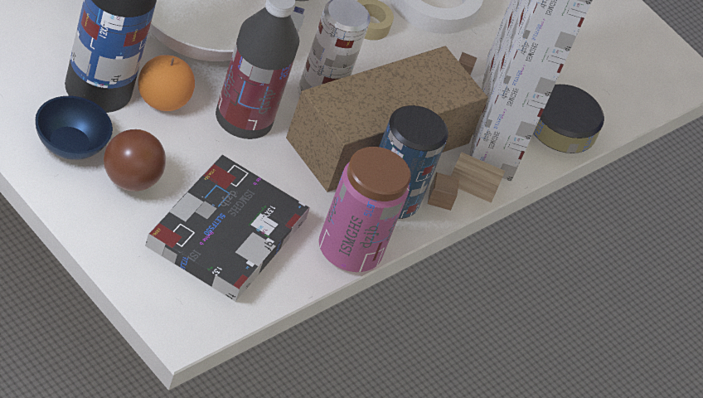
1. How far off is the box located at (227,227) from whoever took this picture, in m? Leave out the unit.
2.54
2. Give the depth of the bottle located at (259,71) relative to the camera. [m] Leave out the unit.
2.59
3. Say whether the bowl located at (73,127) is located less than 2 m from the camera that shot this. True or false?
False.
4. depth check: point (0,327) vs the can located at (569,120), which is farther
point (0,327)
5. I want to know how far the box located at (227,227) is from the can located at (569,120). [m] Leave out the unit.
0.46
